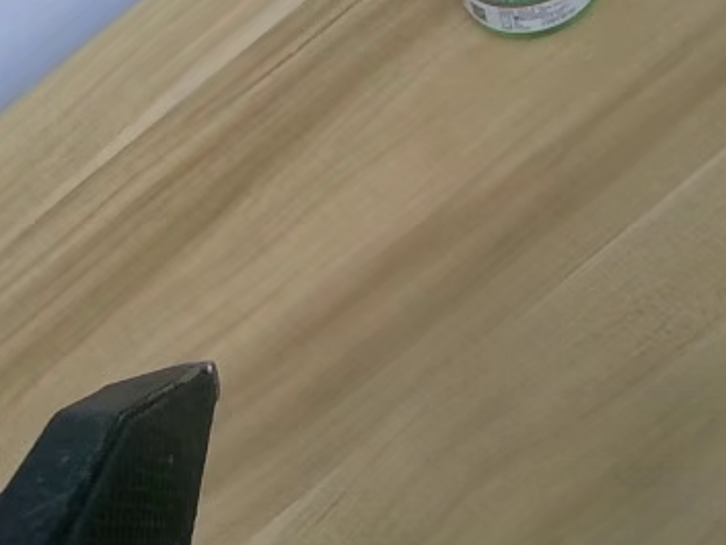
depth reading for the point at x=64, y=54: 32cm
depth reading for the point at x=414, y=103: 27cm
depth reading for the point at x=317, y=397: 24cm
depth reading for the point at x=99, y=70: 32cm
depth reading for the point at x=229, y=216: 28cm
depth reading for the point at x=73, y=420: 8cm
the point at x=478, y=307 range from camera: 23cm
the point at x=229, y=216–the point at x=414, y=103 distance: 7cm
